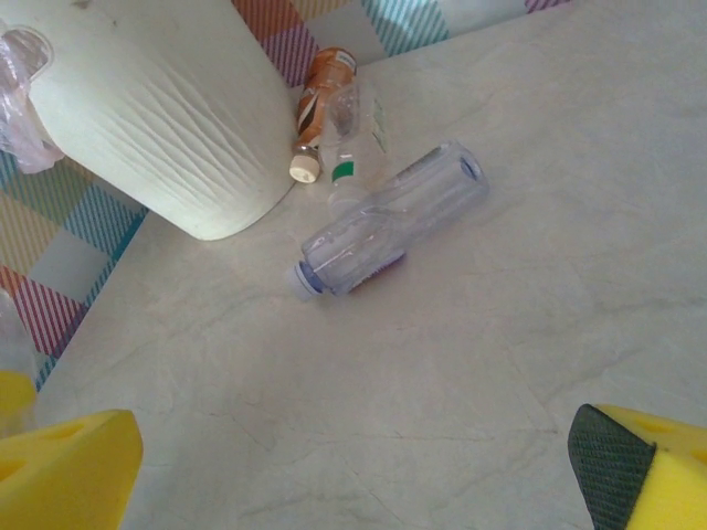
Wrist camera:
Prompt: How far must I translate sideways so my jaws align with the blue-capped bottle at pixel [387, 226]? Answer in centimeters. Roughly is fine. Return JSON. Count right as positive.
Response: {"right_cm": 3}

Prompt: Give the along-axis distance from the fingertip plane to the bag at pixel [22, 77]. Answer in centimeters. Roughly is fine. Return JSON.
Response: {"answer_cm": 31}

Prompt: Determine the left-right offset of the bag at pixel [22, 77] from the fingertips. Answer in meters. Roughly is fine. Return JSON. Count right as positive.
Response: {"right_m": -0.26}

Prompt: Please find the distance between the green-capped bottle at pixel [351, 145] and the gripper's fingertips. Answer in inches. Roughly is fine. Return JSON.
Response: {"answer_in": 14}

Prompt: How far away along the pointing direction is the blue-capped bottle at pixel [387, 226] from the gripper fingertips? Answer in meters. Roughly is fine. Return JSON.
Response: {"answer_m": 0.25}

